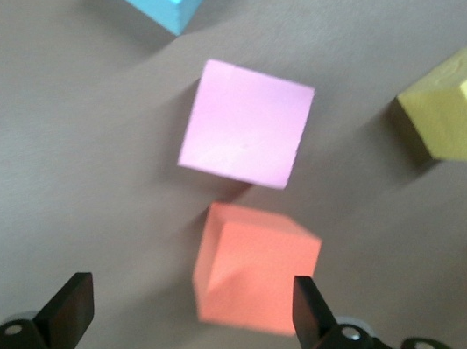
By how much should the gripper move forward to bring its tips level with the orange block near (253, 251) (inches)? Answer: 1.3
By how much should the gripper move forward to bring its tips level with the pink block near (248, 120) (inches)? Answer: 1.3
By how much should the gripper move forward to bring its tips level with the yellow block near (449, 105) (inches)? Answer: 2.4
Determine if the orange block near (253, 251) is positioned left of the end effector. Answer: no
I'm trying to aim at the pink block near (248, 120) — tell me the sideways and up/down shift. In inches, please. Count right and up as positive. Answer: 1.1, 3.3
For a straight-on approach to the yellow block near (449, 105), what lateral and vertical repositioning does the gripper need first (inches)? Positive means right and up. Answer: 6.4, 3.7
